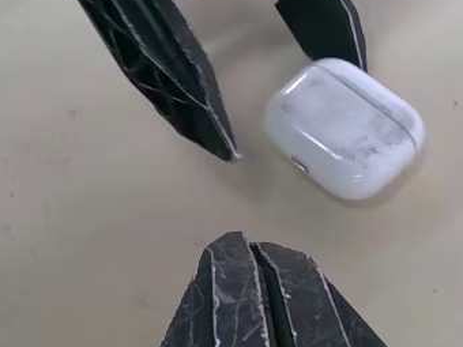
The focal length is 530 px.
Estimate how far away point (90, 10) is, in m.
0.173
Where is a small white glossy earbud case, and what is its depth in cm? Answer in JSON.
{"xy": [346, 129], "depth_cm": 18.7}
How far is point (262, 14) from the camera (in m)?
0.227
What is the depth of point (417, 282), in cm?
17.1
